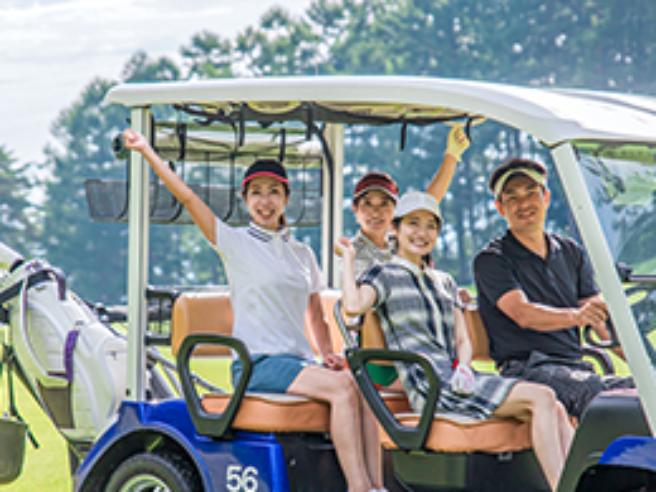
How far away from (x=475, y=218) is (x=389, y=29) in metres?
10.6

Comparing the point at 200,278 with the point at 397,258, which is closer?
the point at 397,258

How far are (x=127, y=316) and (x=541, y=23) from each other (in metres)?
62.6

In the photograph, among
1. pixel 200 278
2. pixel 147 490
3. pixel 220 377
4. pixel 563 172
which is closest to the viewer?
pixel 563 172

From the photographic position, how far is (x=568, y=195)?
6.21 meters

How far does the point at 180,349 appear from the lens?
7.36m

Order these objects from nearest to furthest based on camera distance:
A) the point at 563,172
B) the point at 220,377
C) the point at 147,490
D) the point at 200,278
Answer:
1. the point at 563,172
2. the point at 147,490
3. the point at 220,377
4. the point at 200,278

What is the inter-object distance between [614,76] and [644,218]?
201ft

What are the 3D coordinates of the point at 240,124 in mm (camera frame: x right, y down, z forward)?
(-436, -606, 8092)

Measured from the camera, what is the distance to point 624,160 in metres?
6.31

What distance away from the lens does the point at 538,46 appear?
68.4 m

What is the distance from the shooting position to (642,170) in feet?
20.8

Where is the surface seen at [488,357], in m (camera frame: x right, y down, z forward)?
(0.75, 0.52, 7.57)

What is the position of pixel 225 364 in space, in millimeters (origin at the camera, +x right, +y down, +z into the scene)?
(-1540, 1787, 24378)

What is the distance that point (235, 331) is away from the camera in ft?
24.3

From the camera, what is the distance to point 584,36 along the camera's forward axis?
64.3 metres

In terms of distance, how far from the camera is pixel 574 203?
20.2ft

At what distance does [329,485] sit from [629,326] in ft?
5.85

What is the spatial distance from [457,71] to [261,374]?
205 feet

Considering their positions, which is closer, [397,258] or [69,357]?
[397,258]

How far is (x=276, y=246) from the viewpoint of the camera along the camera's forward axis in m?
7.42

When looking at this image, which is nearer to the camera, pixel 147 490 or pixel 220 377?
pixel 147 490

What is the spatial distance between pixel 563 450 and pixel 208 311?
2.08 metres
